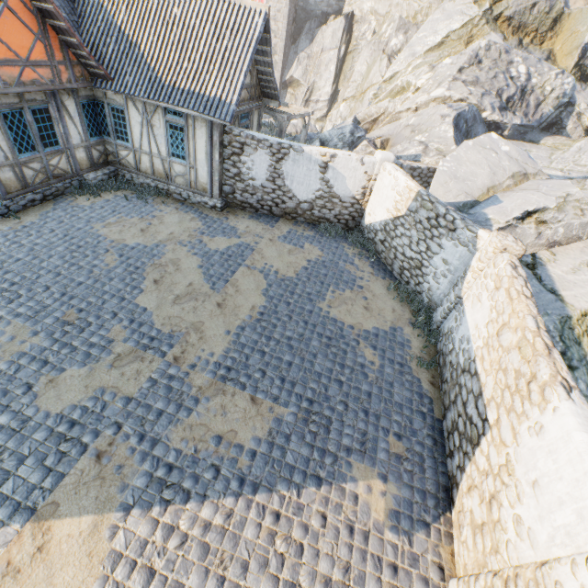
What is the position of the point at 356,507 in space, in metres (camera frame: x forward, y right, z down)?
(5.20, 1.11, 3.77)

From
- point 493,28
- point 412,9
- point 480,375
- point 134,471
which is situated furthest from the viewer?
point 412,9

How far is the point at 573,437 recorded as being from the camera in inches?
143

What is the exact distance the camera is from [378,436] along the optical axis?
20.4ft

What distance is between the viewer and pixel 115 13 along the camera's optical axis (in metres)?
10.2

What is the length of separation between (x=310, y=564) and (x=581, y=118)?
27308 millimetres

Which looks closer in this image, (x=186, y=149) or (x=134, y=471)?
(x=134, y=471)

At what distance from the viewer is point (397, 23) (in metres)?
27.0

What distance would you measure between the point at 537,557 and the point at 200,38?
1453cm

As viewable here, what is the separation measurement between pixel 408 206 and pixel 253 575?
401 inches

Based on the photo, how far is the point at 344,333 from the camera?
27.1 feet

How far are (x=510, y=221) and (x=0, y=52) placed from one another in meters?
14.2

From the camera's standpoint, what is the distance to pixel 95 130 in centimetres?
1138

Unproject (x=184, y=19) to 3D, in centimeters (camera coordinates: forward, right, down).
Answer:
(981, -366, -915)

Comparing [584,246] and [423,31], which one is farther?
[423,31]

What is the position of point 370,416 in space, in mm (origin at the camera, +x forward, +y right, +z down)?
(6535, 1705, 2726)

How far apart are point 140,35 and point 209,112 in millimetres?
3858

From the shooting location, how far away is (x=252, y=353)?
7.21 meters

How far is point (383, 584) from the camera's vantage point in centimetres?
450

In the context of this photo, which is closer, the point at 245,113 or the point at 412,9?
the point at 245,113

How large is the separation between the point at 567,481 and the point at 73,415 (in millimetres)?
7628

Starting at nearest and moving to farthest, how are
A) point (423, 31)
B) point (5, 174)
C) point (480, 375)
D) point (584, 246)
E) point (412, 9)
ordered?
1. point (480, 375)
2. point (584, 246)
3. point (5, 174)
4. point (423, 31)
5. point (412, 9)

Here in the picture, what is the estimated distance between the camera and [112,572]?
409 centimetres
